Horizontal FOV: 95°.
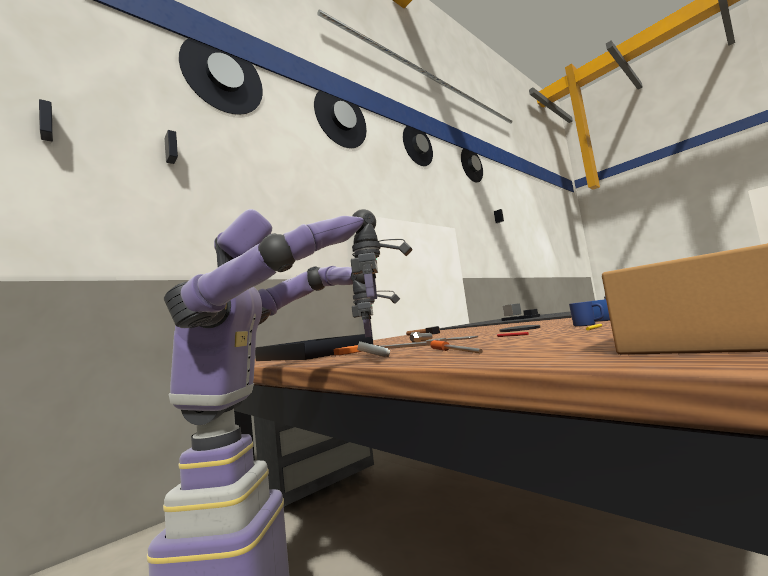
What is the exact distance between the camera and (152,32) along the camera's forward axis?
244.1 cm

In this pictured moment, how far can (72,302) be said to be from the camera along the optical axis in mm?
1918

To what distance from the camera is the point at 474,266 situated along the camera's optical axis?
456.5 centimetres

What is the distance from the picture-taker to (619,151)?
6955 mm

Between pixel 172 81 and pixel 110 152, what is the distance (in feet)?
2.34

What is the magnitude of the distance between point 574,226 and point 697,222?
74.02 inches

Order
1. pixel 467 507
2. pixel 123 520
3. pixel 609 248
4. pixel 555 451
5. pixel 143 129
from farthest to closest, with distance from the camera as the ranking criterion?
pixel 609 248 → pixel 143 129 → pixel 123 520 → pixel 467 507 → pixel 555 451

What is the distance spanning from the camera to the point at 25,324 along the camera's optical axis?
178.7cm

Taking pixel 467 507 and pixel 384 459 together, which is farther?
pixel 384 459

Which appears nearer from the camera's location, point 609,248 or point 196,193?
point 196,193

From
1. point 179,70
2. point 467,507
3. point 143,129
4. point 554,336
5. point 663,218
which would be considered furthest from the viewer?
point 663,218

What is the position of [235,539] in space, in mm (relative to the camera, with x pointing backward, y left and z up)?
(-804, 336, -570)

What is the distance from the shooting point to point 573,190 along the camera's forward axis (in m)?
7.39

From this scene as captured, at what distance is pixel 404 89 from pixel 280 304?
154.06 inches

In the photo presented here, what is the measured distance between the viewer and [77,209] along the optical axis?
2019 millimetres

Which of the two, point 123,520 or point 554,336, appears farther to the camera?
point 123,520

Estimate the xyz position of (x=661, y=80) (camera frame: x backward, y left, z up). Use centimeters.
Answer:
(-644.4, -504.0, 376.9)

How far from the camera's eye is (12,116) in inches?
74.92

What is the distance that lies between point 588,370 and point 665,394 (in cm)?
8.9

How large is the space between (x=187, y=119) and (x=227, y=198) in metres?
0.59

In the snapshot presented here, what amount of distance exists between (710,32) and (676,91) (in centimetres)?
91.4

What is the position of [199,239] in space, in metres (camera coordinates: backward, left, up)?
(-2.424, 1.260, 0.331)

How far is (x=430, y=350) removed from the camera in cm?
113.5
